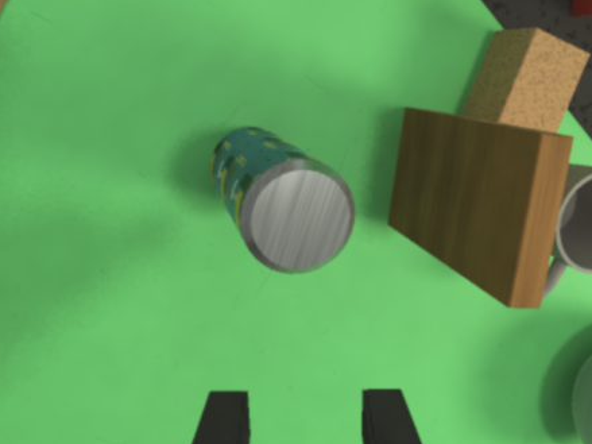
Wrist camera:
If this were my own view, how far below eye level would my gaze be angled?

Around 69°.

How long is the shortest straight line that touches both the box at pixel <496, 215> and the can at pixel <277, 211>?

Around 7.7 centimeters.

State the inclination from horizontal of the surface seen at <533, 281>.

Around 0°.

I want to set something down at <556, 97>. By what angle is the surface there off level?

Around 0°.

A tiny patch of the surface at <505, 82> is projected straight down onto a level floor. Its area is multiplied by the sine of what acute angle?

Around 1°.

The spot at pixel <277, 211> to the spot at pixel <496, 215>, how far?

Around 11.5 centimeters.

